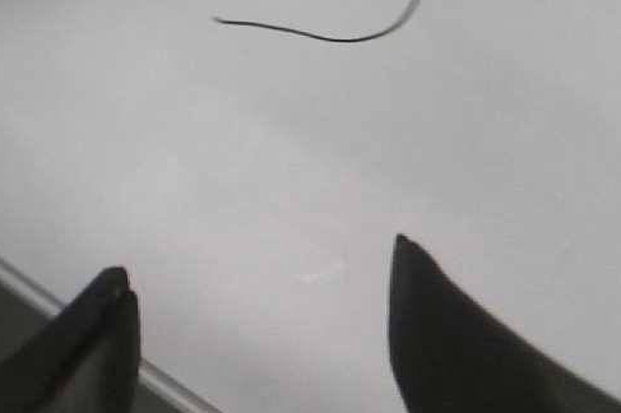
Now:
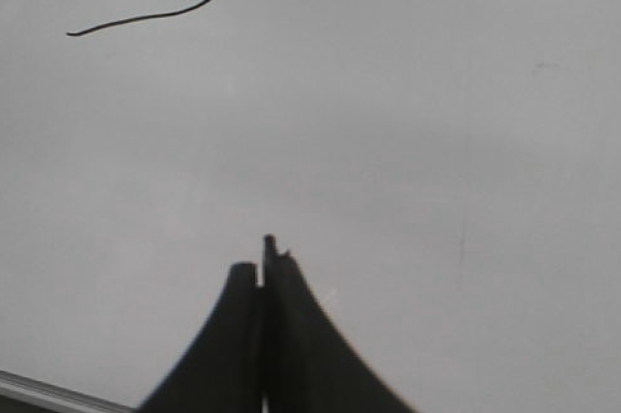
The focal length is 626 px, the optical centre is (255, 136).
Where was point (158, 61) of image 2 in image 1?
[291, 77]
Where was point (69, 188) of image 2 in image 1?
[165, 154]
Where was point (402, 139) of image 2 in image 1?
[499, 239]
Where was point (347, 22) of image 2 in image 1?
[492, 114]
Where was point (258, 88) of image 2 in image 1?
[378, 139]
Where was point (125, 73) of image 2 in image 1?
[255, 75]
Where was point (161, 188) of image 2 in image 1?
[251, 189]
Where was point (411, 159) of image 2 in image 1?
[500, 260]
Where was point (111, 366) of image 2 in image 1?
[148, 316]
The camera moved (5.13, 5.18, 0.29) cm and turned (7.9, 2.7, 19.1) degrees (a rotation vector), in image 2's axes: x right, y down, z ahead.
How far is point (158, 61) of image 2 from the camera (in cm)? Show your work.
Same point in image 1: (291, 77)
Lens distortion: small
Without the rotation = (291, 77) rotated by (-7.9, -2.7, -19.1) degrees = (255, 158)
Parallax in x = 255 - 158 = 97 px
Pixels from centre = 255 - 255 = 0 px
Depth = (focal length * move right - pixels from centre * move ahead) / parallax = (626 * 5.13 - 0 * 0.29) / 97 = (3211.38 - 0) / 97 = 3211.38 / 97 = 33.1 cm
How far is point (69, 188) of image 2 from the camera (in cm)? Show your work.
Same point in image 1: (165, 154)
Lens distortion: small
Without the rotation = (165, 154) rotated by (-7.9, -2.7, -19.1) degrees = (159, 275)
Parallax in x = 159 - 69 = 90 px
Pixels from centre = 159 - 255 = -96 px
Depth = (focal length * move right - pixels from centre * move ahead) / parallax = (626 * 5.13 - (-96) * 0.29) / 90 = (3211.38 - (-27.84)) / 90 = 3239.22 / 90 = 36.0 cm
